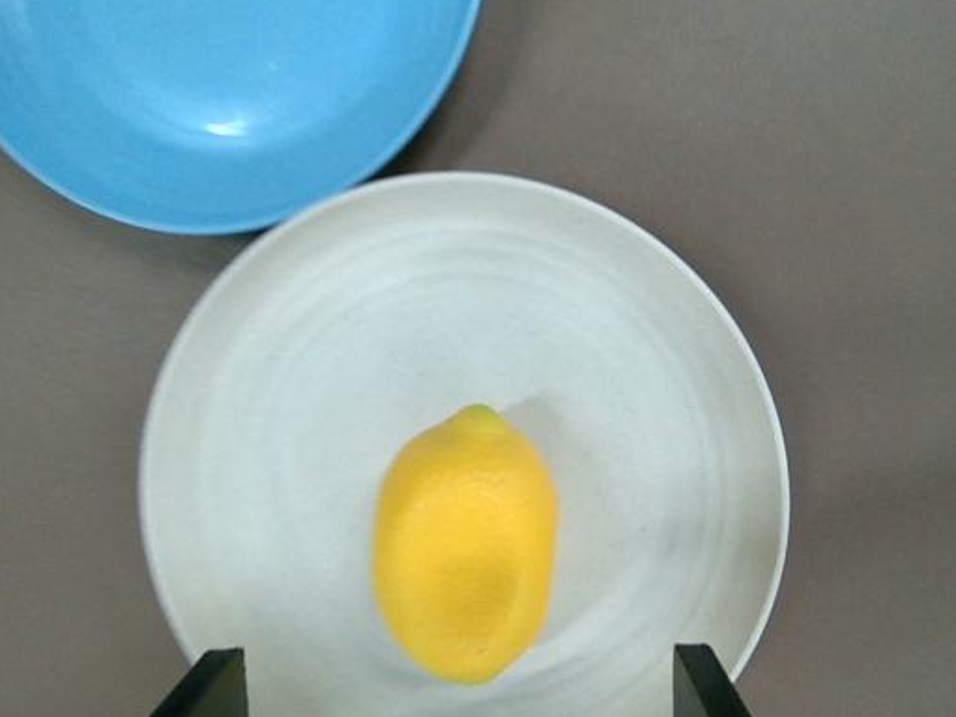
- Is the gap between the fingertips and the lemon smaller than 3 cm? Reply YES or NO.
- NO
